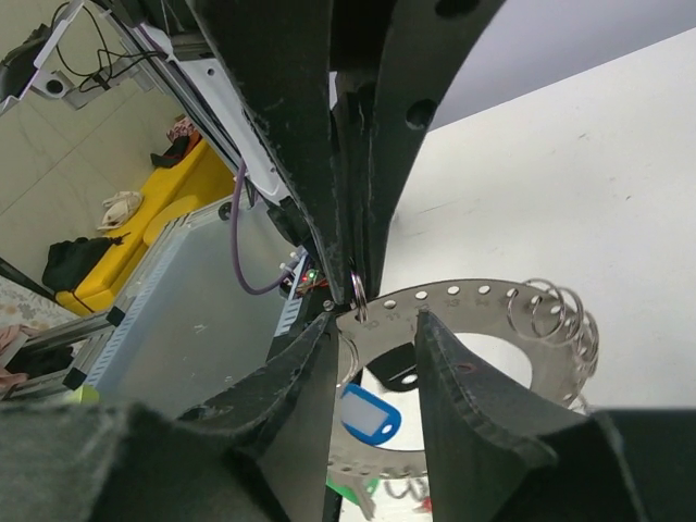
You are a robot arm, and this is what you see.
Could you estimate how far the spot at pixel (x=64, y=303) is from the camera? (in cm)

240.6 centimeters

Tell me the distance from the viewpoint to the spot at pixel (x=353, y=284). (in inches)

6.1 inches

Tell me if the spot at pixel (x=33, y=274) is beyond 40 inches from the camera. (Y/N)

Y

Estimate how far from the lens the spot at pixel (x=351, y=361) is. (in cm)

17.7 centimeters

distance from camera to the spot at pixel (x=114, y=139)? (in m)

3.053 meters

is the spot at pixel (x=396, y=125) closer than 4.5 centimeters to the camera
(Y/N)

N

